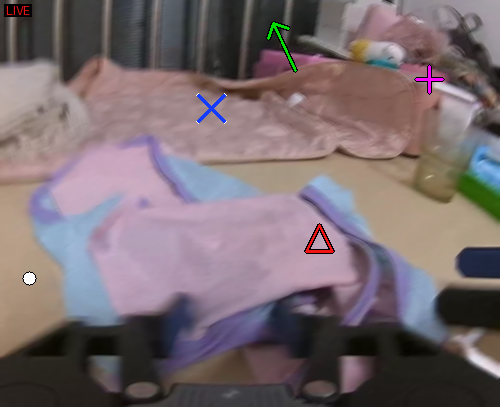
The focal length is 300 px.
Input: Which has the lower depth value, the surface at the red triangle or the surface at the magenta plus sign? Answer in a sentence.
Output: The nearer one is the surface at the red triangle.
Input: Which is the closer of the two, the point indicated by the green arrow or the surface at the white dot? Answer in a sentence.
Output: The surface at the white dot sits closer.
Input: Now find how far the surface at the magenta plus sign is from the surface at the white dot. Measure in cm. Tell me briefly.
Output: About 60.5cm.
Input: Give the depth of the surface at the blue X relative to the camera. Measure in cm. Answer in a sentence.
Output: I'd say 61.1cm.
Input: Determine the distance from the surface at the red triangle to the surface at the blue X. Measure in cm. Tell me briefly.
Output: 48.6cm or so.
